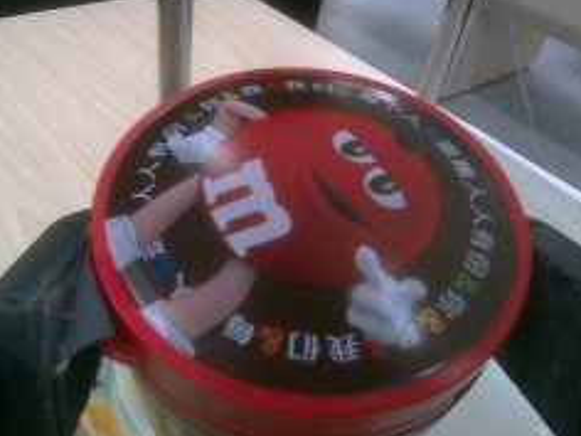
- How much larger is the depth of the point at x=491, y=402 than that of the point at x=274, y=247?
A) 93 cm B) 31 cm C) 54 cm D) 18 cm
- D
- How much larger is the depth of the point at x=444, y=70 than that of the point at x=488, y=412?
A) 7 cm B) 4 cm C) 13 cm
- B
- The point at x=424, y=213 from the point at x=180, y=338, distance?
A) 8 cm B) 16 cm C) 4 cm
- C
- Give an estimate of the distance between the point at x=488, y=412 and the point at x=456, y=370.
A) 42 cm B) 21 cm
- B
